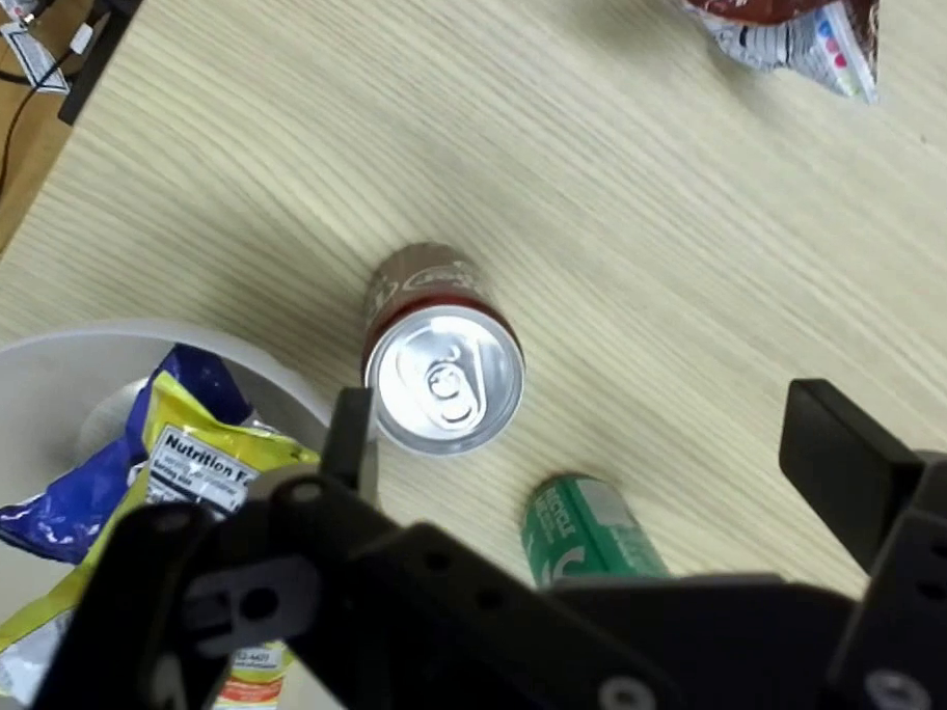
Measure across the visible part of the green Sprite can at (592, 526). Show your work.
Real size ≈ 5.6 cm
Edges: (521, 532), (638, 523)
Size in pixels = √((638 − 521)² + (532 − 523)²) = 117 px
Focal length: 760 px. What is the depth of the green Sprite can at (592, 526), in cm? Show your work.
Depth = focal length × real size / size in pixels = 760 × 5.6 / 117 = 36.4 cm
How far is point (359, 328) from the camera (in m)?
0.357
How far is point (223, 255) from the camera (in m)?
0.344
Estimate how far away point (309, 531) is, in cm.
10.7
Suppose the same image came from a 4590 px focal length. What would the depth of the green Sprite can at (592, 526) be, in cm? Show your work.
Depth = focal length × real size / size in pixels = 4590 × 5.6 / 117 = 219.7 cm
